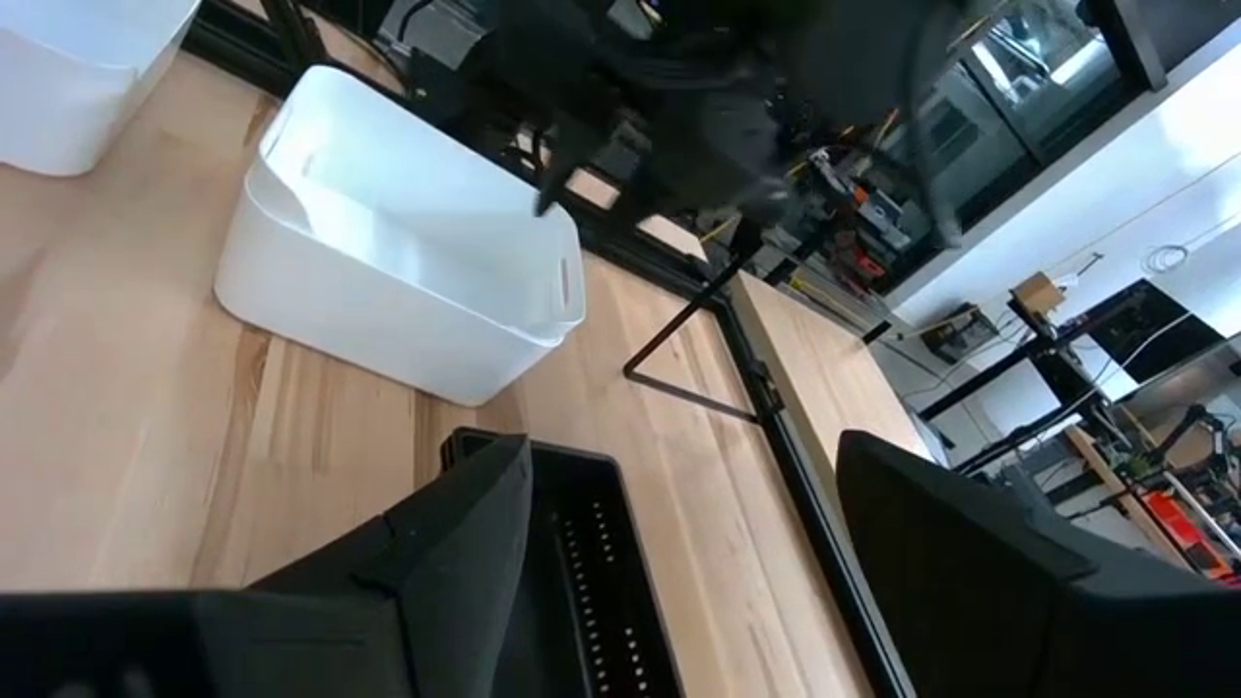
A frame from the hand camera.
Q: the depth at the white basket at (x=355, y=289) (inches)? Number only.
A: 13.5
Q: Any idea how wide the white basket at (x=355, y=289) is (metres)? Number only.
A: 0.187
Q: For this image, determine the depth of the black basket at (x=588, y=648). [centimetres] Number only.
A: 34.7
